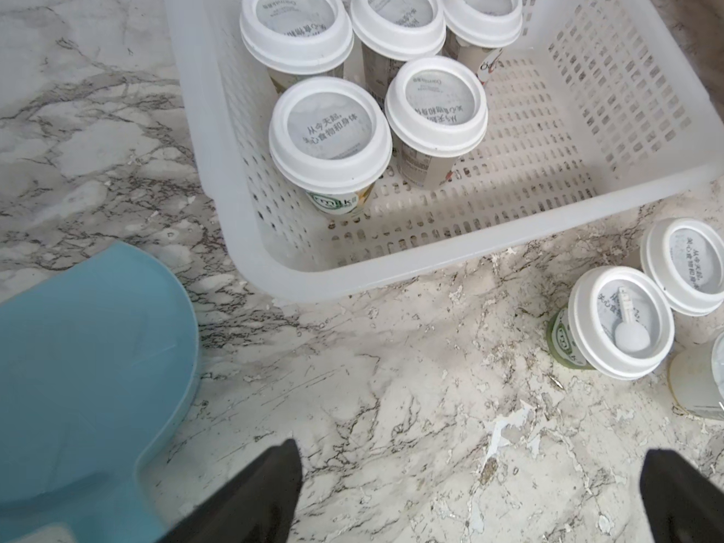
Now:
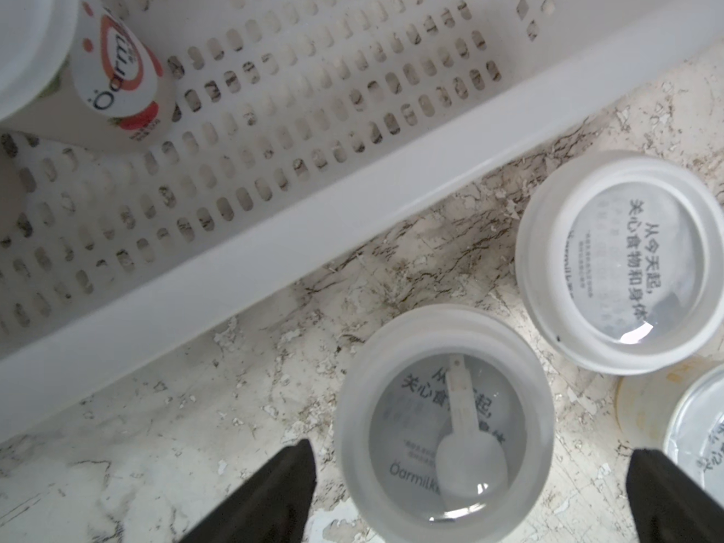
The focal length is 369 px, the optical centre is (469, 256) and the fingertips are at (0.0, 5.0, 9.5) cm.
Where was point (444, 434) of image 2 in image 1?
[617, 323]
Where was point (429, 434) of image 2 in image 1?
[612, 321]
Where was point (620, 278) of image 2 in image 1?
[686, 270]
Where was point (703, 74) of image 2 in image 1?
[691, 214]
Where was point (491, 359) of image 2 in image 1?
[640, 287]
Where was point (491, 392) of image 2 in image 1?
[638, 307]
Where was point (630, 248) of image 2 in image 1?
[688, 258]
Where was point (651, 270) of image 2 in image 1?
[697, 270]
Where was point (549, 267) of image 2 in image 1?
[660, 254]
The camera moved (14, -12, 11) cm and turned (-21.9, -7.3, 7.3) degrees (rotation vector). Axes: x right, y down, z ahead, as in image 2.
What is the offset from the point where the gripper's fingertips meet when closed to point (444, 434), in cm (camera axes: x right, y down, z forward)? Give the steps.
Match in image 1: (617, 323)
Lens distortion: small
Corrected for the turn = (617, 323) rotated by (21.9, 7.3, -7.3) degrees = (677, 156)
Parallax in y = 156 - 434 = -278 px
Pixels from centre = 156 - 256 = -100 px
Depth = (focal length * move down - pixels from centre * move ahead) / parallax = (369 * (-12) - (-100) * 11) / (-278) = (-4428 - (-1100)) / (-278) = -3328 / (-278) = 12.0 cm
Right of the camera ~ -0.8 cm
Down from the camera ~ 5.4 cm
Offset = (right, down, depth) - fingertips = (-0.8, 5.4, 12.0) - (0.0, 5.0, 9.5) = (-0.8, 0.4, 2.5) cm
Between the fingers? no
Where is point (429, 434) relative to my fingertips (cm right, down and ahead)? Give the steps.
Match in image 1: (612, 321)
Lens distortion: small
Corrected for the turn = (612, 321) rotated by (21.9, 7.3, -7.3) degrees = (671, 154)
Parallax in y = 154 - 434 = -280 px
Pixels from centre = 154 - 256 = -102 px
Depth = (focal length * move down - pixels from centre * move ahead) / parallax = (369 * (-12) - (-102) * 11) / (-280) = (-4428 - (-1122)) / (-280) = -3306 / (-280) = 11.8 cm
Right of the camera ~ -1.3 cm
Down from the camera ~ 5.3 cm
Offset = (right, down, depth) - fingertips = (-1.3, 5.3, 11.8) - (0.0, 5.0, 9.5) = (-1.3, 0.3, 2.3) cm
Between the fingers? no
